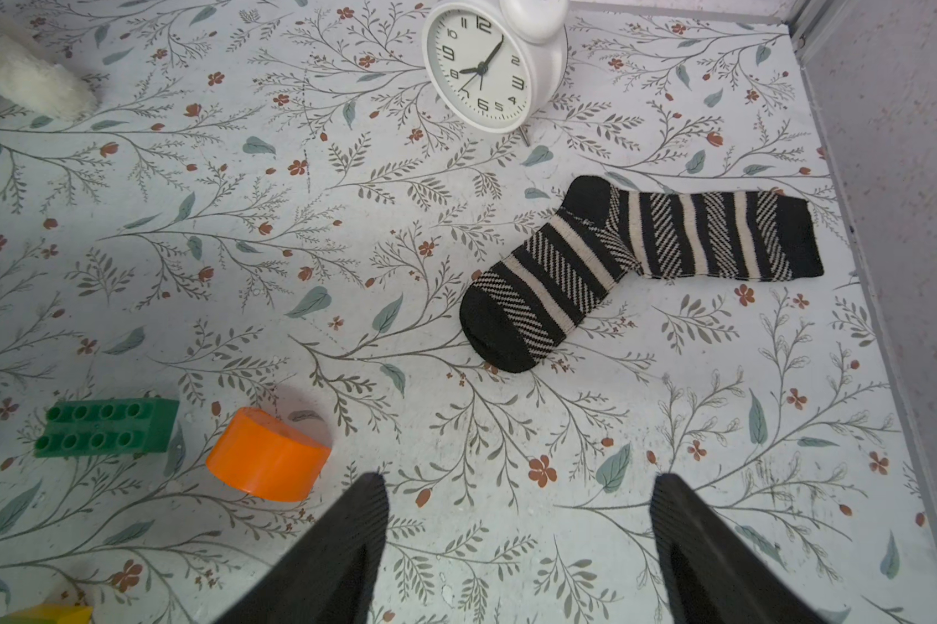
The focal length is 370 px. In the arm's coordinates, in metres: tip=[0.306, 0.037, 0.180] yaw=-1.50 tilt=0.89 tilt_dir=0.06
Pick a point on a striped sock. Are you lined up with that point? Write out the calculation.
Striped sock: at (640, 259)
Where the gripper would land if it went straight down: (514, 476)
Error right in the image ≈ 0.101 m
Error up in the image ≈ 0.152 m
Image right, in the arm's axes = (cos(yaw), sin(yaw)) = (cos(-1.50), sin(-1.50)) = (0.071, -0.997)
Image up, in the arm's axes = (-sin(yaw), cos(yaw)) = (0.997, 0.071)
Move = error right * image right + error up * image up = 0.101 * (0.071, -0.997) + 0.152 * (0.997, 0.071) = (0.159, -0.090) m
Goal = tip + move = (0.306, 0.037) + (0.159, -0.090) = (0.465, -0.053) m
Length of the move = sqrt(0.159^2 + (-0.090)^2) = 0.183 m
Lined up (within 0.02 m)? 0.183 >= 0.02, so no
